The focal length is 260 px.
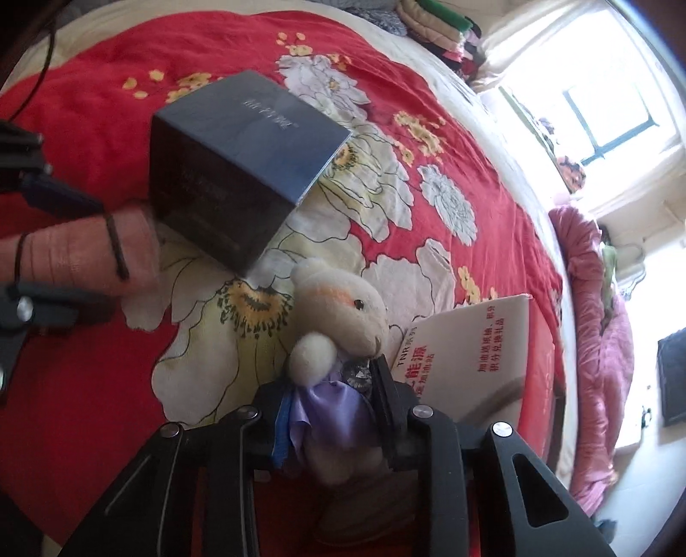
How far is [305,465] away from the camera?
0.276 feet

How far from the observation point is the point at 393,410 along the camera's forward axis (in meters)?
0.08

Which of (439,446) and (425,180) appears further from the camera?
(425,180)

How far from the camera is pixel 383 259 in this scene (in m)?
0.18

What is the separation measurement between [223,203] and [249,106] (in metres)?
0.05

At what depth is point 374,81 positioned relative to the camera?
300 mm

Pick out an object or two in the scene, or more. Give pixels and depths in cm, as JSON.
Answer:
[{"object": "plush bear", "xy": [338, 317], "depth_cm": 10.8}]

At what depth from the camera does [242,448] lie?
6.0 centimetres

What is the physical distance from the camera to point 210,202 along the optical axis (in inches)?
3.81

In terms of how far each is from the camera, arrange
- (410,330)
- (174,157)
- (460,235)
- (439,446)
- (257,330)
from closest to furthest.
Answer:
1. (439,446)
2. (174,157)
3. (257,330)
4. (410,330)
5. (460,235)

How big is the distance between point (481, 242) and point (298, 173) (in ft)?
0.89

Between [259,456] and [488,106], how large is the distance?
114.61 inches

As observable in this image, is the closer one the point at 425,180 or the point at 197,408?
the point at 197,408

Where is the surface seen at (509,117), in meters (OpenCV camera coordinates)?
(1.671, -1.717, 1.737)

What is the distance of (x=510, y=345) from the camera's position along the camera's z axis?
0.313ft

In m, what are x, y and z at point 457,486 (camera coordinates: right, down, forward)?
(0.028, 0.045, 0.045)

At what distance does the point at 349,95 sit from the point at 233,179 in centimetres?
27.3

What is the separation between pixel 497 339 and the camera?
10.2 cm
